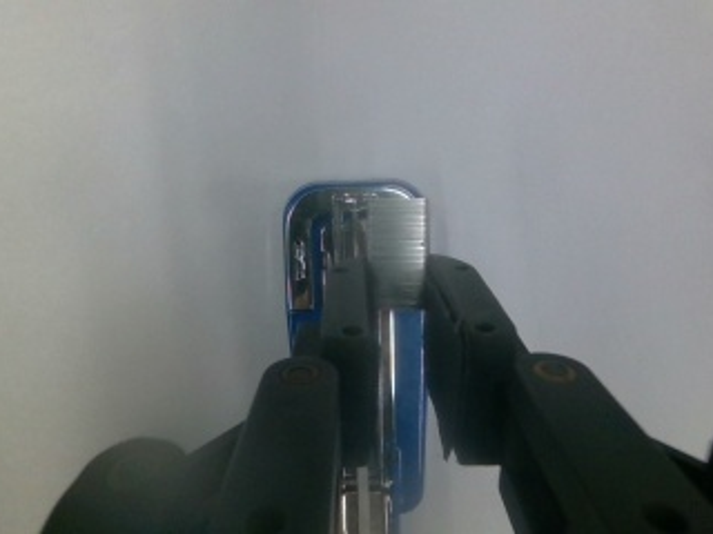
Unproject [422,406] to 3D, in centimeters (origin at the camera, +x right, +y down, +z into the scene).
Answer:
(2.6, 5.5, 19.2)

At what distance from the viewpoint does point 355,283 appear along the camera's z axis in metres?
0.093

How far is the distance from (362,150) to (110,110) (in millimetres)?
105

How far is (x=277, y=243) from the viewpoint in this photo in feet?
0.653

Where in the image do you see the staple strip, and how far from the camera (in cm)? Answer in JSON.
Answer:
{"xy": [399, 228], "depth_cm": 10.3}

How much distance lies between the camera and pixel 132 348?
202 millimetres

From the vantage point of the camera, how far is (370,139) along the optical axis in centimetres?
19.6

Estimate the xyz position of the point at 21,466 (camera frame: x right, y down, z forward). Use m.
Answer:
(-0.144, 0.086, 0.205)

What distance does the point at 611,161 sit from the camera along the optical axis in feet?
0.642

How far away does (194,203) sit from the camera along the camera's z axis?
198mm

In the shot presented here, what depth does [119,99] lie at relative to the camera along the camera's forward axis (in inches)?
7.74

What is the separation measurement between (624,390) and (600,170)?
92 millimetres

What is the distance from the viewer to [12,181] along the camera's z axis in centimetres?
19.9

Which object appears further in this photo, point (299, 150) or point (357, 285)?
point (299, 150)

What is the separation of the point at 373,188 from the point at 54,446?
0.174 meters

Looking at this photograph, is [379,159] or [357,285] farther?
[379,159]

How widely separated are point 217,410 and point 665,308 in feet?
0.624
